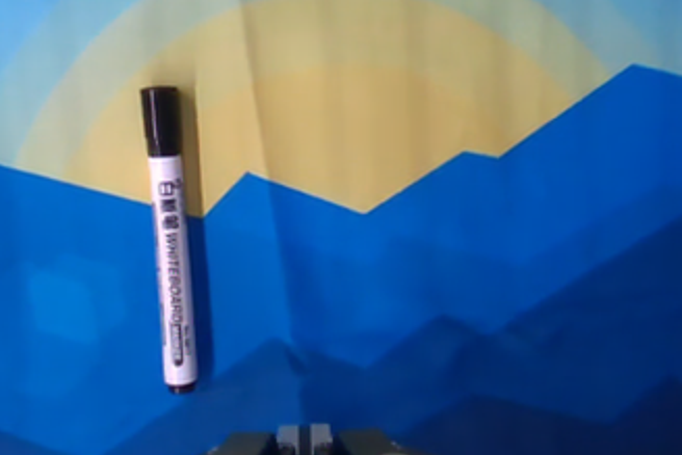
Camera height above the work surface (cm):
43.4
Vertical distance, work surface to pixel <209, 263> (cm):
0.0
